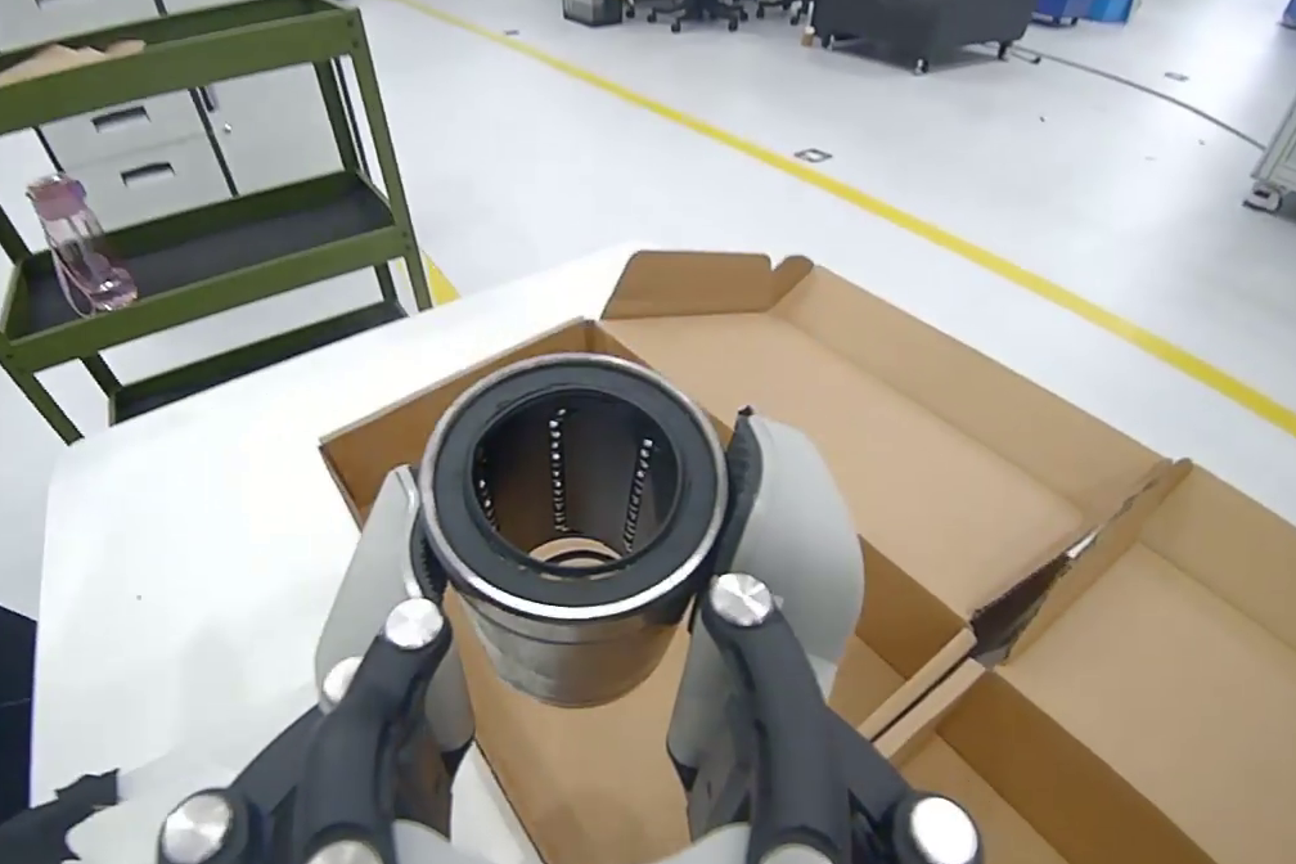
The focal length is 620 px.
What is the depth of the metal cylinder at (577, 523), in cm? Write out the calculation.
Actual span ≈ 5.2 cm
Edges: (455, 589), (720, 446)
Apparent span = √((720 - 455)² + (589 - 446)²) = 301 px
Depth = focal length · actual span / apparent span = 620 · 5.2 / 301 = 10.7 cm
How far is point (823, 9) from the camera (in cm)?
309.8
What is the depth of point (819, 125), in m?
2.391
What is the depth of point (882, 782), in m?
0.074
